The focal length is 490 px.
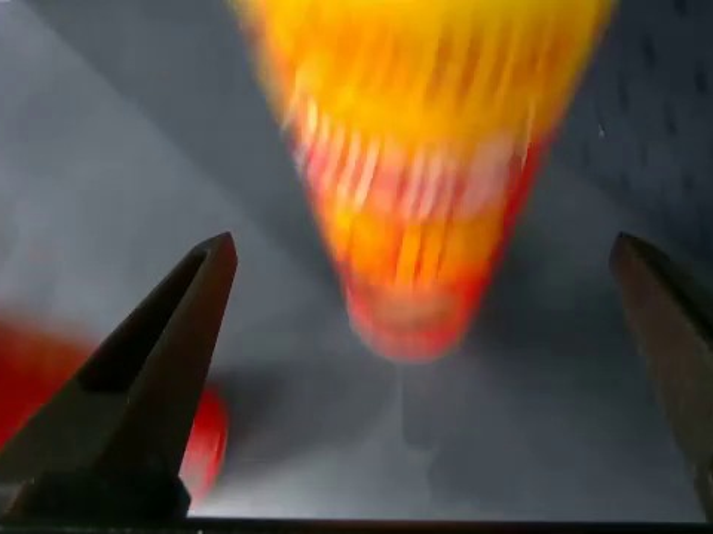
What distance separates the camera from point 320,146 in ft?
0.340

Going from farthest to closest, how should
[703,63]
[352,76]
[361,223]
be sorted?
1. [703,63]
2. [361,223]
3. [352,76]

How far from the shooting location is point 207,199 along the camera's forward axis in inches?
11.79

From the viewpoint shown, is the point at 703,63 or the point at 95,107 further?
the point at 95,107

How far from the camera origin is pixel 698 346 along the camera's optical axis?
85 mm

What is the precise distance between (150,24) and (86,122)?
9.2 cm

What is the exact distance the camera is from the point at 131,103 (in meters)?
0.334

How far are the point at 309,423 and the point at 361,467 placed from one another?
3.3 cm

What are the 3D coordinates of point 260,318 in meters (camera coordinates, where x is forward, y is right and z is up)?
(0.267, -0.052, -0.028)

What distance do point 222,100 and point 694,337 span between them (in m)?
0.312

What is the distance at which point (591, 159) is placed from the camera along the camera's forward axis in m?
0.273

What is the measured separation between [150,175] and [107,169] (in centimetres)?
2.9

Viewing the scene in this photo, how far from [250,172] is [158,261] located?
0.075 meters

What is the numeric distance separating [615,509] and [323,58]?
232 mm

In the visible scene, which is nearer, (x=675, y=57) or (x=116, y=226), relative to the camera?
(x=675, y=57)

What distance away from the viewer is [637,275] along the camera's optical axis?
0.355 ft

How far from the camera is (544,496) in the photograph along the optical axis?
0.220 metres

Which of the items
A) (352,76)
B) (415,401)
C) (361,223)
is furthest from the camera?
(415,401)

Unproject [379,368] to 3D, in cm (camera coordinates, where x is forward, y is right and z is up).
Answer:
(25.0, 1.2, -5.2)

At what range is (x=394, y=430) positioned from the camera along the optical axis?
0.781ft

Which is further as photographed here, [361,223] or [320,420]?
[320,420]

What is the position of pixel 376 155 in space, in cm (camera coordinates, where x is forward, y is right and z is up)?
(9.6, 0.4, 2.2)

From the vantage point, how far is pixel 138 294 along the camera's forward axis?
278 mm
